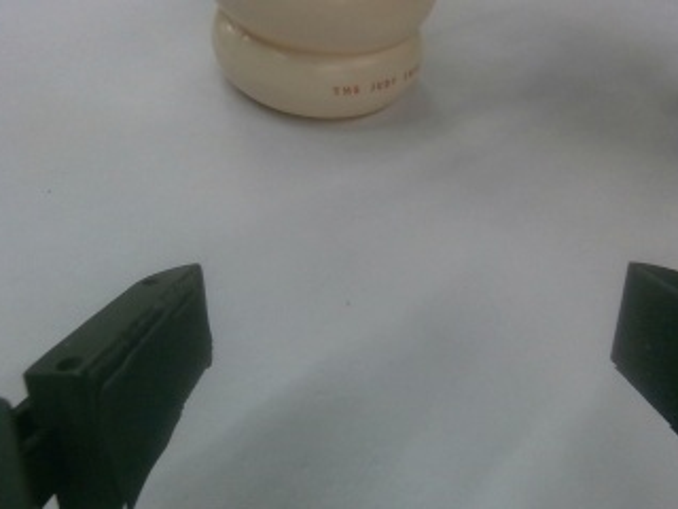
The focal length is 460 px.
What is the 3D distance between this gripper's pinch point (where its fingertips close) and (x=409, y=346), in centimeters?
4.5

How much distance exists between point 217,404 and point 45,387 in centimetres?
8.0

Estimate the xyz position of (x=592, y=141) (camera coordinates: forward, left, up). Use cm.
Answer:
(23.1, -13.2, 5.9)

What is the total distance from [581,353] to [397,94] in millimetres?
140

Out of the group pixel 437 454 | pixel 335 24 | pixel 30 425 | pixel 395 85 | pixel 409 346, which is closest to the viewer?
pixel 30 425

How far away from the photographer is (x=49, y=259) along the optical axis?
0.526ft

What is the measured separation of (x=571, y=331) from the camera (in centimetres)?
15.9

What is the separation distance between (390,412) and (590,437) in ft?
0.204

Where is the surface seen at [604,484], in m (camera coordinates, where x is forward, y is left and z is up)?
(0.128, -0.077, -0.067)

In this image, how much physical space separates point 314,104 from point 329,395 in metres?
0.127

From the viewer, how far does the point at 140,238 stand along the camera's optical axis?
6.66 inches

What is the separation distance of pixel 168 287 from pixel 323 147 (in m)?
0.139

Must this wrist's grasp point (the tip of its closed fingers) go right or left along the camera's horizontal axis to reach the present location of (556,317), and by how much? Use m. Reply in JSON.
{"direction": "right", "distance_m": 0.062}

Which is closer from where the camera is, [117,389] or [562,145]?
[117,389]

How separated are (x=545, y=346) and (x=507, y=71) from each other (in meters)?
0.184

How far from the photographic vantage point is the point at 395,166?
0.205 meters

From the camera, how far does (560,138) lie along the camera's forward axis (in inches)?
9.07

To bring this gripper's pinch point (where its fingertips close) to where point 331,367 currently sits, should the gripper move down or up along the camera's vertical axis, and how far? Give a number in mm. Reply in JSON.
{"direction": "down", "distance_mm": 28}

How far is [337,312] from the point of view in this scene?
157 millimetres

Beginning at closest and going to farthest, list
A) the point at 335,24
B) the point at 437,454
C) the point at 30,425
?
the point at 30,425, the point at 437,454, the point at 335,24

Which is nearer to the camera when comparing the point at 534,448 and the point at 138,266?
the point at 534,448

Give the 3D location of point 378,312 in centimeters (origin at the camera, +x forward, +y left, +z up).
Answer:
(15.8, -1.4, -2.0)

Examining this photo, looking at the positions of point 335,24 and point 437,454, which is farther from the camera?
point 335,24

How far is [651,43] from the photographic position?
1.023 ft

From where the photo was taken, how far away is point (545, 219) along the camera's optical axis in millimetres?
192

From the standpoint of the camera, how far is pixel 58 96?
0.215 m

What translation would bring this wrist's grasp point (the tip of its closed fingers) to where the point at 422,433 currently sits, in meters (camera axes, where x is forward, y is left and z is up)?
(0.021, -0.008, -0.045)
